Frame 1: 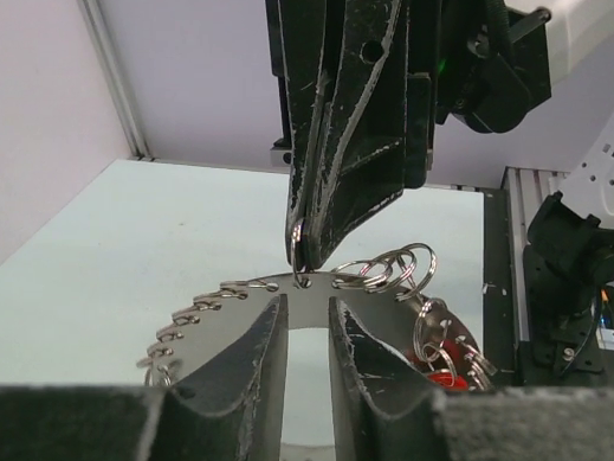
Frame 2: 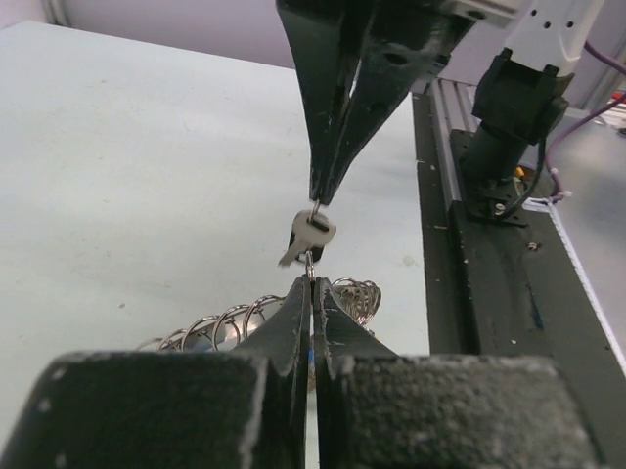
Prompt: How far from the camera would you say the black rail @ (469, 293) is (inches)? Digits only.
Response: 13.9

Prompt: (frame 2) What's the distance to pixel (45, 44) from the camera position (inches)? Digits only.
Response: 24.9

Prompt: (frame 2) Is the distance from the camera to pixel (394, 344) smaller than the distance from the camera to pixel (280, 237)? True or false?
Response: True.

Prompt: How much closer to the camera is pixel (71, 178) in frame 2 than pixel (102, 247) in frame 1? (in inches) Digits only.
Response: 13.0

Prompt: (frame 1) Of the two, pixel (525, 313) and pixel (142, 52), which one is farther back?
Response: pixel (142, 52)

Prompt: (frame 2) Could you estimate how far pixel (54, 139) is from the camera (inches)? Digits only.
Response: 17.7

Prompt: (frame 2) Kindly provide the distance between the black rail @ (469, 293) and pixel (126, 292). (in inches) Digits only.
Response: 11.9

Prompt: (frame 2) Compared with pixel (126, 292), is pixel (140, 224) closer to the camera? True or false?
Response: False.

